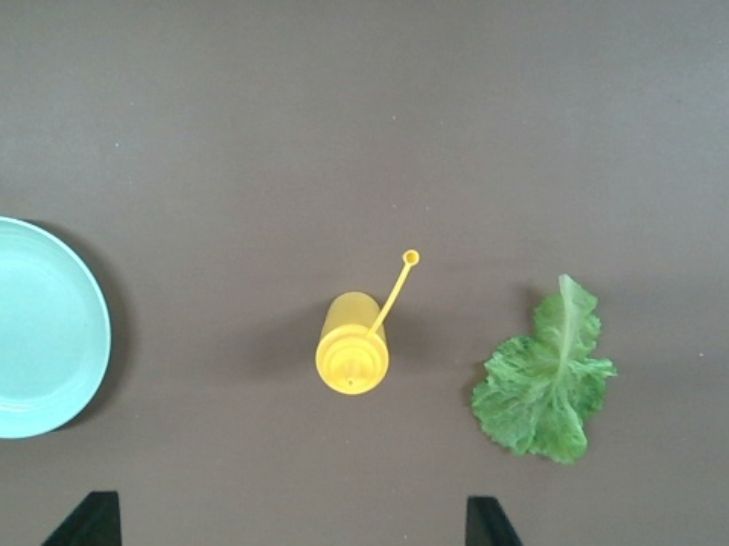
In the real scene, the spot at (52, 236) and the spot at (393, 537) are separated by 41.1 cm, point to point.
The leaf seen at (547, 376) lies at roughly 51.3 cm from the camera.
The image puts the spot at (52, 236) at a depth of 48.5 cm.
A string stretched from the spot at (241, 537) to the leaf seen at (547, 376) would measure 32.3 cm.
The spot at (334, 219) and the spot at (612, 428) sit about 31.7 cm from each other.
